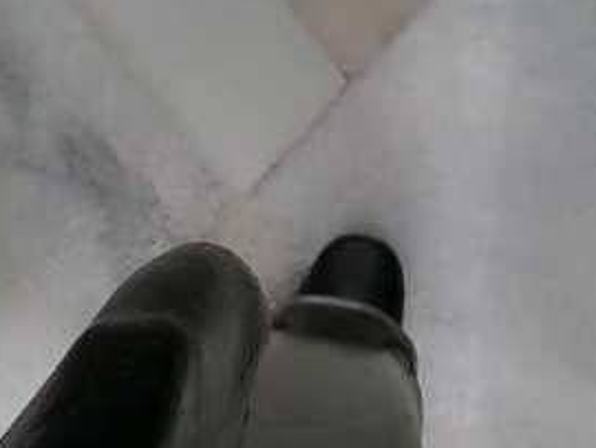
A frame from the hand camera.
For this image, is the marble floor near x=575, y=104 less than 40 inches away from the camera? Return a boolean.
true

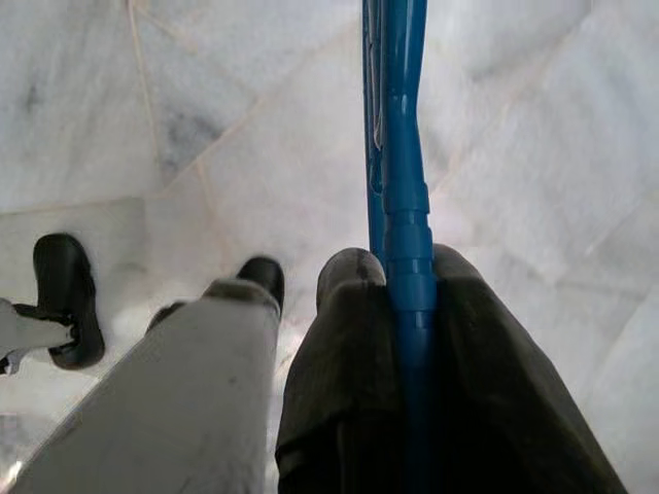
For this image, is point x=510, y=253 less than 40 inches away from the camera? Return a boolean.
true

